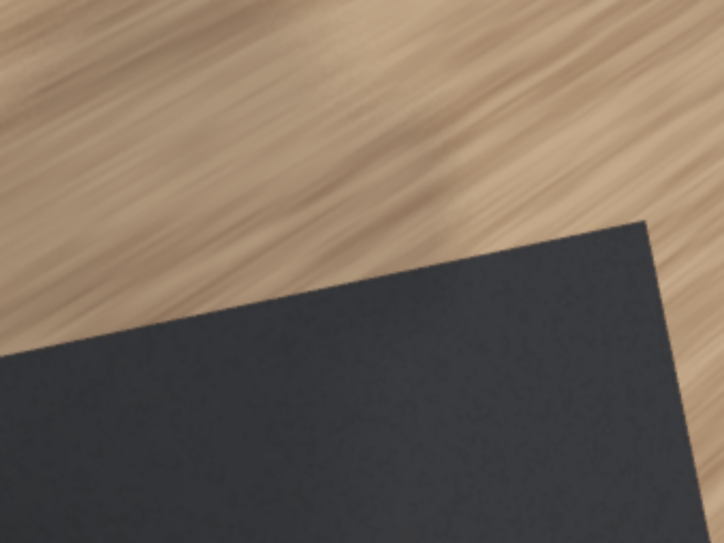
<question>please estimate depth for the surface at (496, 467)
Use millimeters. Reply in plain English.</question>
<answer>The depth of the surface at (496, 467) is 310 millimeters.</answer>
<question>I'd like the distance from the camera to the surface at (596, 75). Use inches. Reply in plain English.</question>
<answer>The surface at (596, 75) is at a depth of 13.2 inches.</answer>
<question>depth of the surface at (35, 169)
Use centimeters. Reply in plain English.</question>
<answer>In this image, the depth of the surface at (35, 169) is roughly 25.8 centimeters.</answer>
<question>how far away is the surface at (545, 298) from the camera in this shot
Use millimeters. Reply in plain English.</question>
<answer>The surface at (545, 298) has a depth from the camera of 322 millimeters.</answer>
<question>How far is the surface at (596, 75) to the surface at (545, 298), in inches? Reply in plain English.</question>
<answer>A straight line from the surface at (596, 75) to the surface at (545, 298) would be 3.0 inches long.</answer>
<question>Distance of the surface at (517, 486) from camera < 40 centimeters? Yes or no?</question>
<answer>Yes.</answer>
